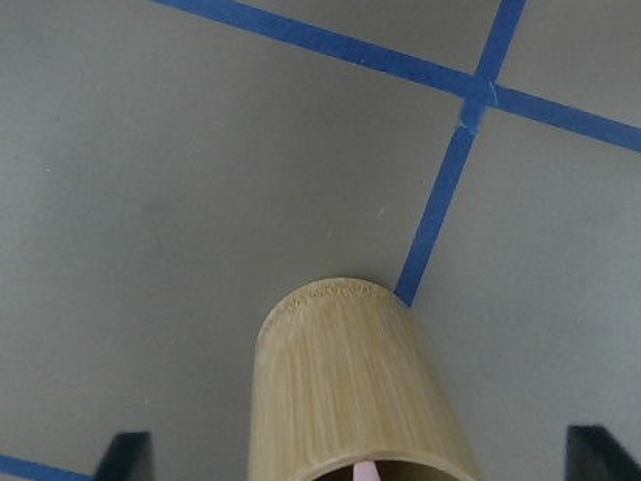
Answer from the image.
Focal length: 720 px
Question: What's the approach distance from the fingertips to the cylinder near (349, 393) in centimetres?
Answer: 8.1 centimeters

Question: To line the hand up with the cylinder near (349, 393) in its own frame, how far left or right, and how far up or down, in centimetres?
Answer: right 0.4 centimeters and down 2.1 centimeters

